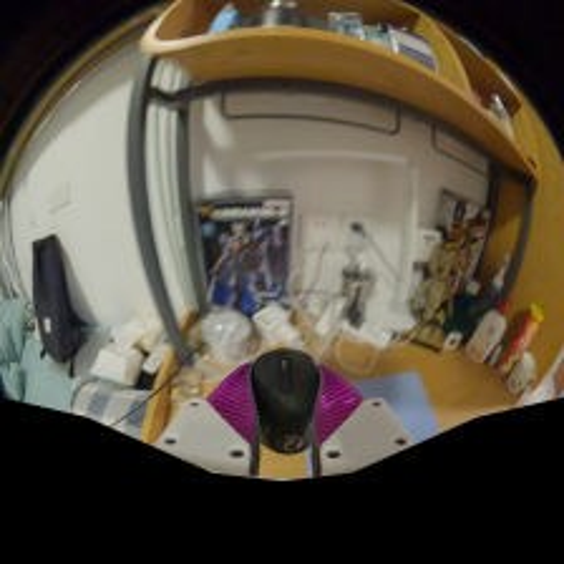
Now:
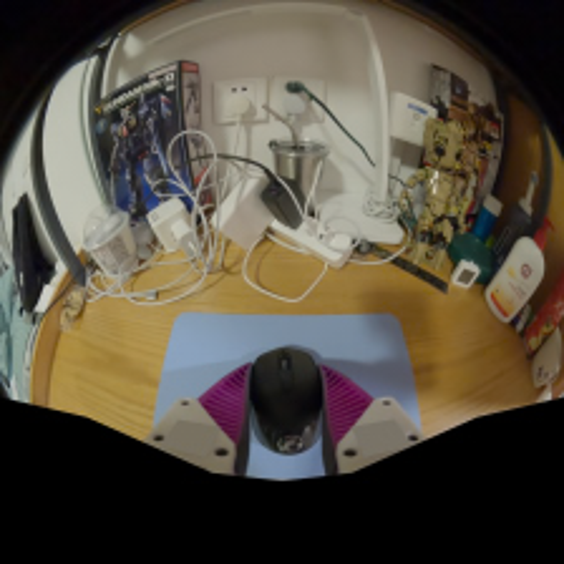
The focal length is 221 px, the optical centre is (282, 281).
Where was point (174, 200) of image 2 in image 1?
[274, 307]
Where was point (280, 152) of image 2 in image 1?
[348, 281]
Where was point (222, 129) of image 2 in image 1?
[304, 253]
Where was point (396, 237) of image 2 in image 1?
[411, 325]
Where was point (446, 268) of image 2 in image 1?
[440, 339]
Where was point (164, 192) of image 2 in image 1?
[265, 300]
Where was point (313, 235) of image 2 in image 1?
[369, 333]
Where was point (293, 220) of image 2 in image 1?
[359, 325]
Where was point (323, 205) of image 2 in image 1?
[365, 307]
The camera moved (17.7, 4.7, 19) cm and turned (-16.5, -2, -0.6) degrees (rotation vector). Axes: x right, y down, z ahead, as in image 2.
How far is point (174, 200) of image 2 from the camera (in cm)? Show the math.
In image 1: (274, 307)
Lens distortion: too large to triangulate
Estimated depth ≈ 31.2 cm
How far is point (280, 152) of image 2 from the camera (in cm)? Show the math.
In image 1: (348, 281)
Lens distortion: too large to triangulate
Estimated depth ≈ 27.0 cm
